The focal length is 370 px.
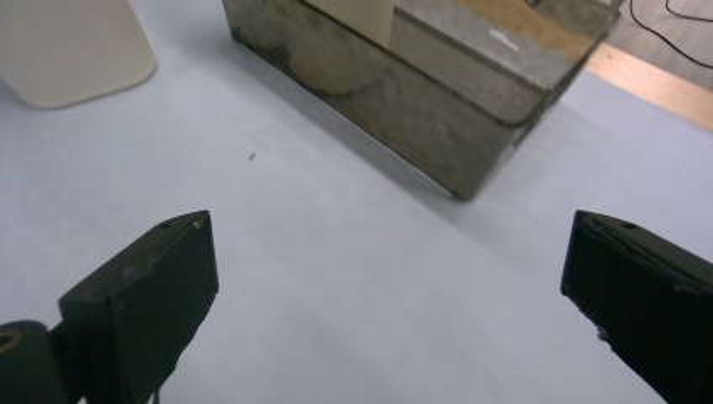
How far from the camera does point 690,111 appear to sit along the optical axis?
0.339 metres

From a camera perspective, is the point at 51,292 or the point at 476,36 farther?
the point at 476,36

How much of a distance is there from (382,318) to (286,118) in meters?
0.163

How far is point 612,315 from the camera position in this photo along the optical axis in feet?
0.243

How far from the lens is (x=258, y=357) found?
0.192 metres

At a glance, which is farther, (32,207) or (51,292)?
(32,207)

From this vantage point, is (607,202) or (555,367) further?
(607,202)

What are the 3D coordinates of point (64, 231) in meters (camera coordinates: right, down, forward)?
(-0.179, 0.018, 0.223)

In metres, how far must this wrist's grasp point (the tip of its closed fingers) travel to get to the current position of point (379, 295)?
0.112

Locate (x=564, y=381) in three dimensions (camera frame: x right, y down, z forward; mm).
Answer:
(112, 97, 195)

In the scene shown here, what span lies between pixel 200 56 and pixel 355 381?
28.2 centimetres

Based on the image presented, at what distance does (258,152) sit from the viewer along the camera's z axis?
262 mm

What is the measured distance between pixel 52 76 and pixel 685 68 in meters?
1.875

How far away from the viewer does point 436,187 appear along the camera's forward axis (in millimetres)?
254

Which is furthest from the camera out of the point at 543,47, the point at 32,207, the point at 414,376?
the point at 543,47

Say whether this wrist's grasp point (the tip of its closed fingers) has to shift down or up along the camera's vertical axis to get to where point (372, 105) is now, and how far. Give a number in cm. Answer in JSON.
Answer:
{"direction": "up", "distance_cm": 7.1}

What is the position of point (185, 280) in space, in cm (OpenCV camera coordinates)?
(-3.5, 1.6, 7.5)

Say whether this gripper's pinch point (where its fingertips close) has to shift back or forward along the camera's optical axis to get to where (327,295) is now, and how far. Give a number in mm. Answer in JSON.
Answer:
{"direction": "forward", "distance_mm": 99}

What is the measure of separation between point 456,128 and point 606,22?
0.155m

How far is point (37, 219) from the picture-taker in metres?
0.226

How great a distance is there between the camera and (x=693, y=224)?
0.250 metres

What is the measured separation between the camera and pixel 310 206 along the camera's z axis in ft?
0.791

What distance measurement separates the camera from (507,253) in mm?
232

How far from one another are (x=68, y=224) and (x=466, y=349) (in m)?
0.250

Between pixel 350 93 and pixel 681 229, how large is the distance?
0.246 metres

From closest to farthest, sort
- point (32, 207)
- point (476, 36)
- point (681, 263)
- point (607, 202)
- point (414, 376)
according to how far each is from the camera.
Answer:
1. point (681, 263)
2. point (414, 376)
3. point (32, 207)
4. point (607, 202)
5. point (476, 36)

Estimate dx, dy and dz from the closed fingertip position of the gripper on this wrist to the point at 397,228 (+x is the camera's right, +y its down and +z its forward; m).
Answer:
(0.018, 0.011, 0.124)
